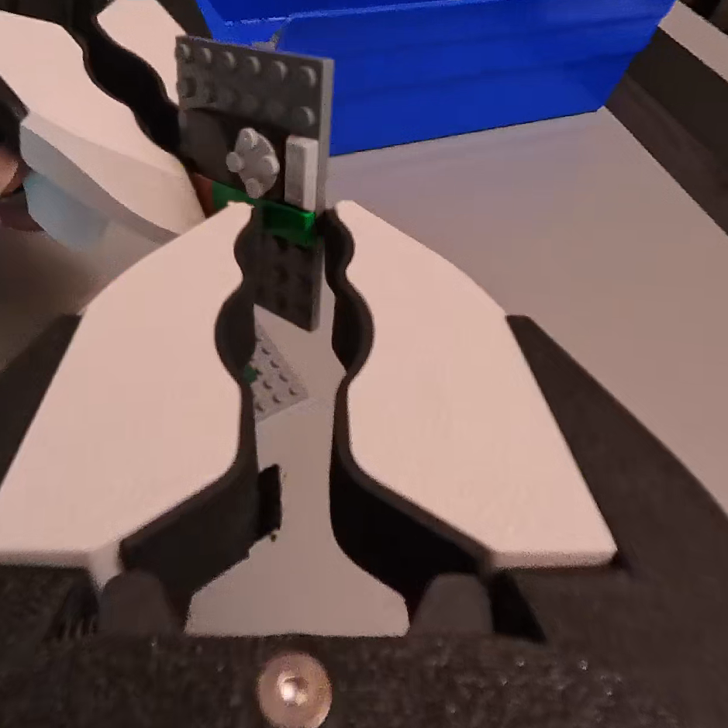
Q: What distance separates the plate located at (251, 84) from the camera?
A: 12.8 cm
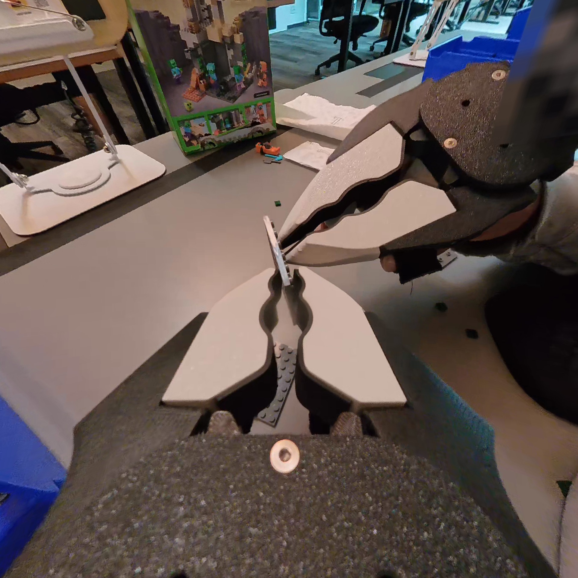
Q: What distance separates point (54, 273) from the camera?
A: 28.5 cm
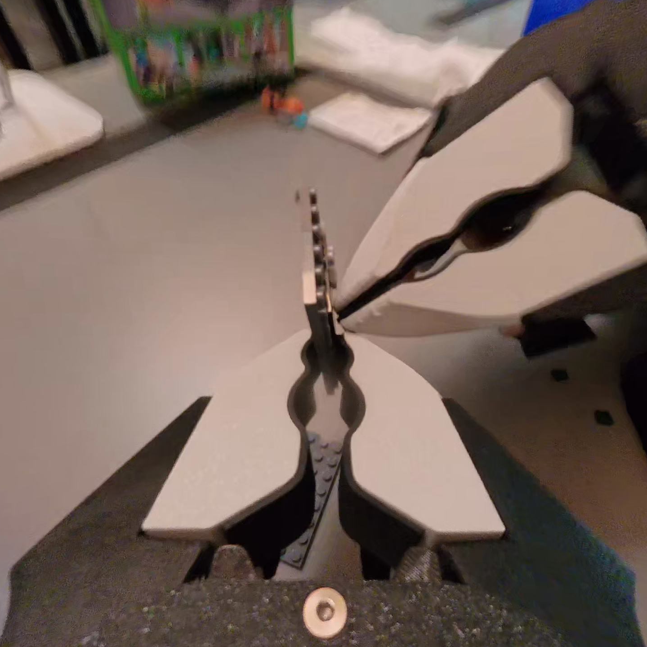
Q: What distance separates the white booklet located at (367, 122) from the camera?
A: 41.1 cm
